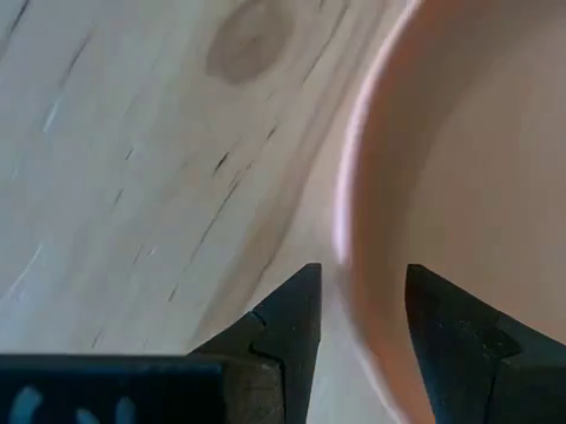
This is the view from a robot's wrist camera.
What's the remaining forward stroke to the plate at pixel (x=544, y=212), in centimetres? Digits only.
3.0
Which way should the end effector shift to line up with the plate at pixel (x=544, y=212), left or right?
right
